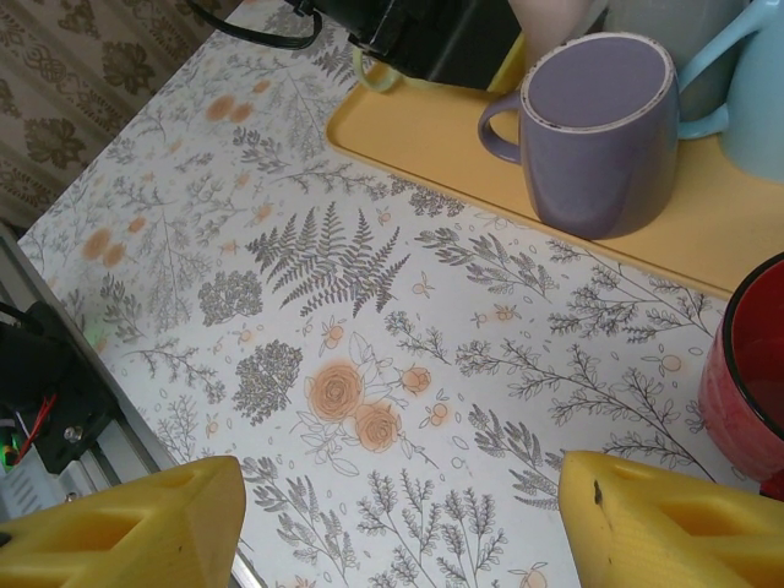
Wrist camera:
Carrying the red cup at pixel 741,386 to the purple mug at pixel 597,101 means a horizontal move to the left in the frame.
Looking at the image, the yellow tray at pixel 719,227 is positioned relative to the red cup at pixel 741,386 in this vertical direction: up.
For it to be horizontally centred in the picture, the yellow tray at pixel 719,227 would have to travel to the left.
